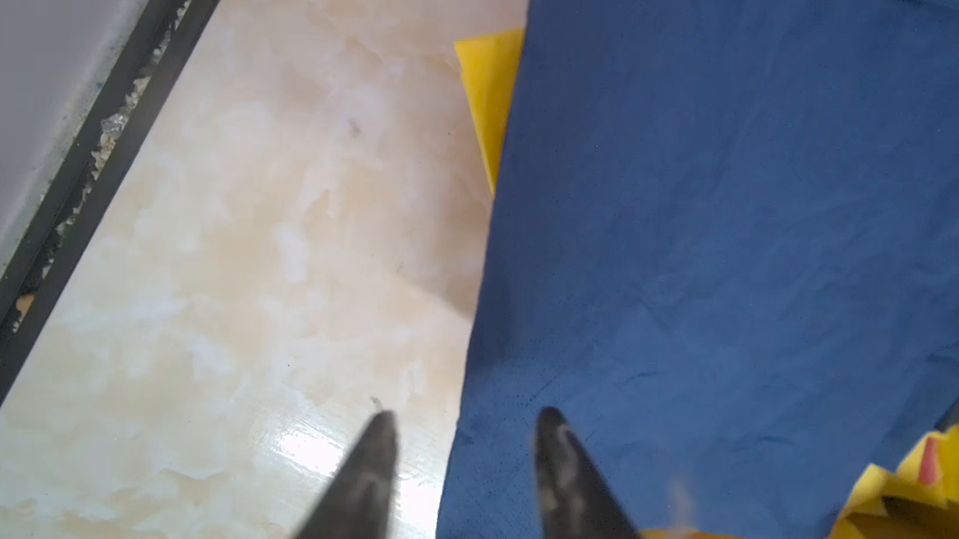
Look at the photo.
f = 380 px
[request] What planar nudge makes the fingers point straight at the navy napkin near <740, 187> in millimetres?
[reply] 96 mm to the right and 37 mm up
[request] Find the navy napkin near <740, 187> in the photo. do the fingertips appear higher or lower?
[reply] lower
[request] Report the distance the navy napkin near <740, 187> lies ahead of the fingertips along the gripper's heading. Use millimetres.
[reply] 59 mm
